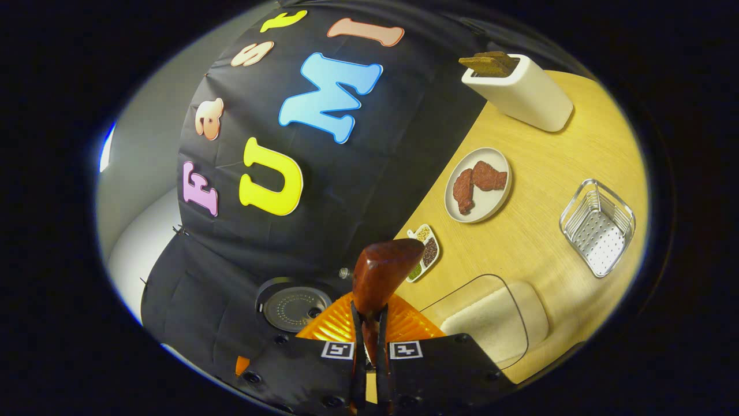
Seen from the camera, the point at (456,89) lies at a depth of 457 mm.
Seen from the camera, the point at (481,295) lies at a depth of 277 mm.
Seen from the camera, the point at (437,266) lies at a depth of 455 mm.
